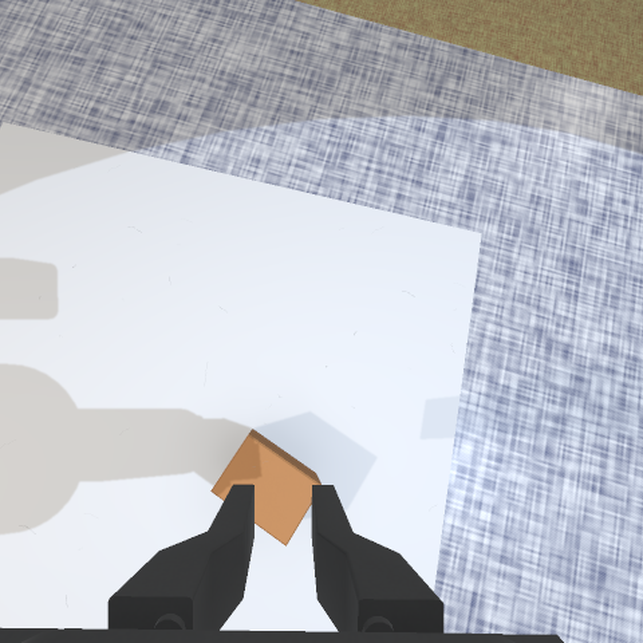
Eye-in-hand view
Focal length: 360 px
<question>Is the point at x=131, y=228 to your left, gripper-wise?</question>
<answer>yep</answer>
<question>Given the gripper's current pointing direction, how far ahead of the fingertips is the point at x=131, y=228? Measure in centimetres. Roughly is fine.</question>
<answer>10 centimetres</answer>
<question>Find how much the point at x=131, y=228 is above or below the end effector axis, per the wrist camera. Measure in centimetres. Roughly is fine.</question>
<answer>12 centimetres up</answer>
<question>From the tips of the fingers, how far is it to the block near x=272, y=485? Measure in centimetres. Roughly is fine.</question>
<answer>5 centimetres</answer>
